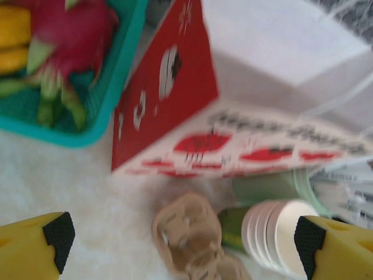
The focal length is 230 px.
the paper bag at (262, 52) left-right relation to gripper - Right
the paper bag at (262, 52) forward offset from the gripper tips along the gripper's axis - 8 in
